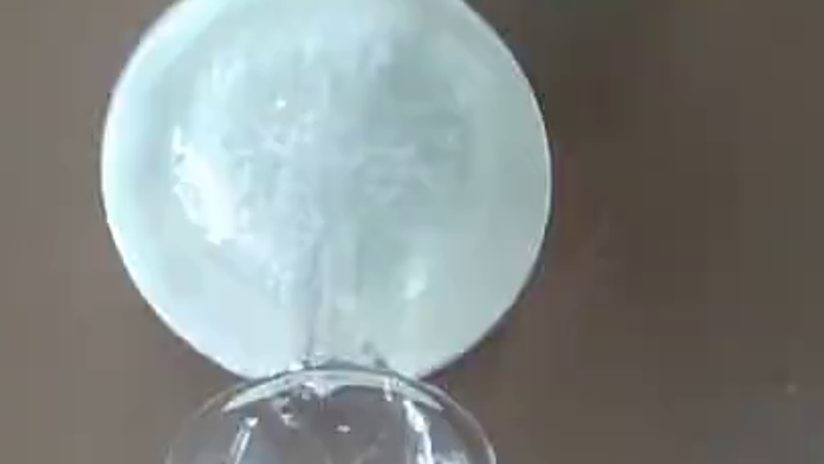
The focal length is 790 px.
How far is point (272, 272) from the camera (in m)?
0.227
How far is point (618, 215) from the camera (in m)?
0.254
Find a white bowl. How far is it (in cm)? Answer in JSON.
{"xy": [326, 161], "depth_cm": 22.1}
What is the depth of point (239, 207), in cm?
22.3
